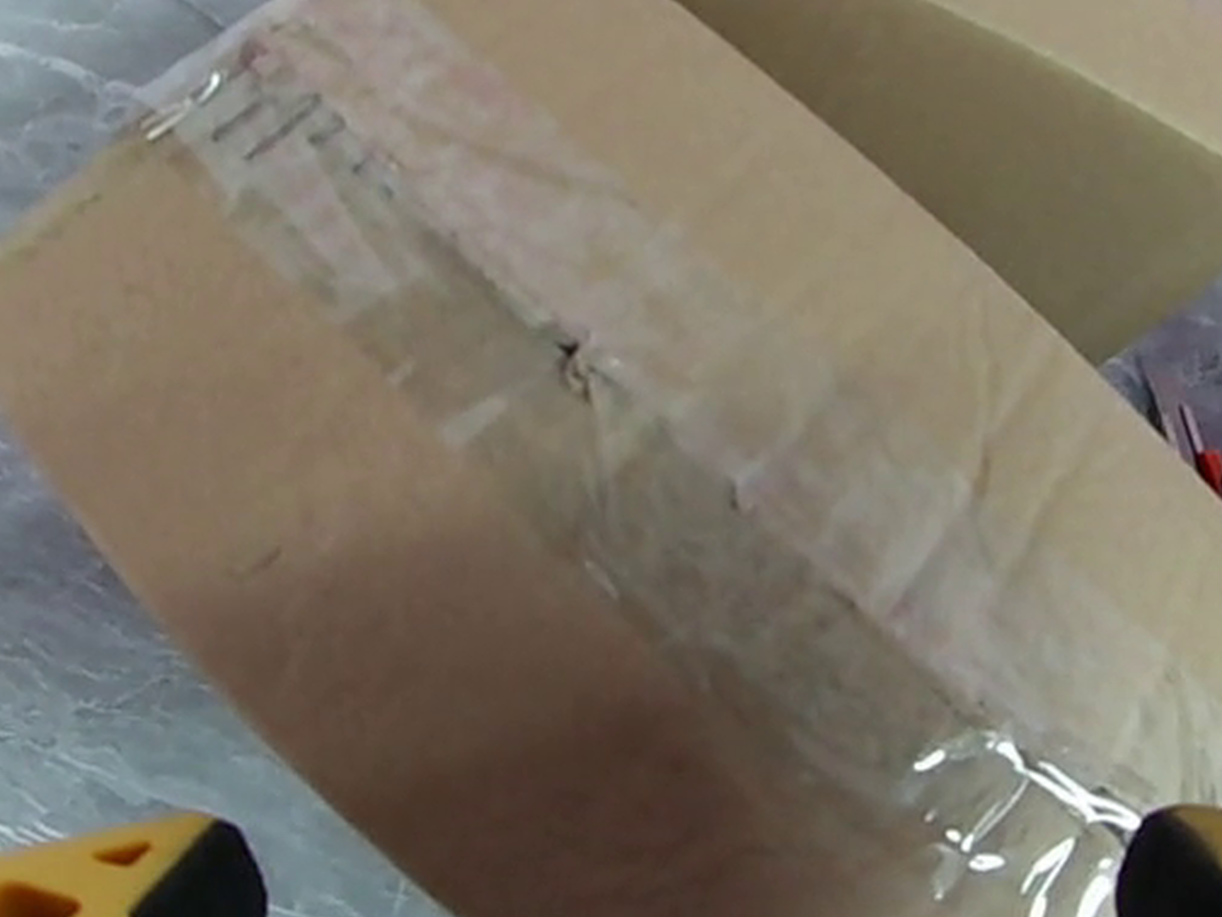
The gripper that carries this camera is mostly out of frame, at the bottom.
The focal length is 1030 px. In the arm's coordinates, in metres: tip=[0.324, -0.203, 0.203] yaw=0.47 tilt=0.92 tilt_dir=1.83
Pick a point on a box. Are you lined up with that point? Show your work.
Box: pixel (637, 514)
Where the gripper would land if it went straight down: (649, 859)
Error right in the image ≈ -0.003 m
Error up in the image ≈ 0.045 m
Image right, in the arm's axes = (cos(yaw), sin(yaw)) = (cos(0.47), sin(0.47)) = (0.892, 0.453)
Image up, in the arm's axes = (-sin(yaw), cos(yaw)) = (-0.453, 0.892)
Move = error right × image right + error up × image up = -0.003 × (0.892, 0.453) + 0.045 × (-0.453, 0.892) = (-0.023, 0.039) m
Target = tip + move = (0.324, -0.203) + (-0.023, 0.039) = (0.301, -0.164) m
Distance to move = √((-0.023)² + 0.039²) = 0.045 m
Lined up (within 0.02 m)? 0.045 ≥ 0.02, so no
